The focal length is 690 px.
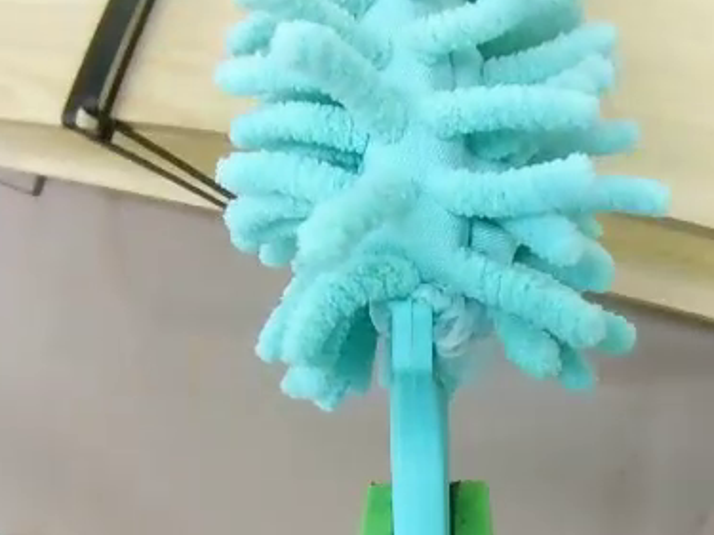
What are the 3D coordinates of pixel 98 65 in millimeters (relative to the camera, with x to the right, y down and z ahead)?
(-128, -101, 314)

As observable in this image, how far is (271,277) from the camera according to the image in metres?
0.658

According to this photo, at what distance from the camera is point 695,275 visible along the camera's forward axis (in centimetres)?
38.9

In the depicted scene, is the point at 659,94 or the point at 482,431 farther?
the point at 482,431

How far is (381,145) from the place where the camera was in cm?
11.1

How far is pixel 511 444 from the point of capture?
559mm

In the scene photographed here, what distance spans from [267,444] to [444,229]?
1.832 feet

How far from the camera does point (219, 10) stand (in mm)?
314

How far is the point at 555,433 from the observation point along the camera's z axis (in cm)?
54.9

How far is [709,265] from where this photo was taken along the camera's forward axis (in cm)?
38.7

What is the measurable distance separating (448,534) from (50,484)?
2.398ft

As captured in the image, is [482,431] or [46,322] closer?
[482,431]

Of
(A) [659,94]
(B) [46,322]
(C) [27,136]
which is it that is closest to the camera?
(A) [659,94]

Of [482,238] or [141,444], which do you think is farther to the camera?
[141,444]

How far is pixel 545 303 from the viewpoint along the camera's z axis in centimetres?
10.6

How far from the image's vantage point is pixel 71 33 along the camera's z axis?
0.348 metres

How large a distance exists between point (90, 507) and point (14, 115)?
1.613 ft

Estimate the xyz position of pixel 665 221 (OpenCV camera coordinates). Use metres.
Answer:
(0.115, -0.019, 0.241)

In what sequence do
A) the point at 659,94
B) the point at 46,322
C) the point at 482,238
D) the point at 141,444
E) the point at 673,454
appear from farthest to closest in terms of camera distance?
the point at 46,322 > the point at 141,444 > the point at 673,454 > the point at 659,94 > the point at 482,238

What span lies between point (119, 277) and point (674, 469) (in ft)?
1.915

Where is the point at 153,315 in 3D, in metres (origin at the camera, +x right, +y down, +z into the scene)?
(-0.213, 0.046, 0.696)

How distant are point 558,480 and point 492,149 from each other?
49.6cm

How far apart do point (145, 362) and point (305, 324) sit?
24.37 inches
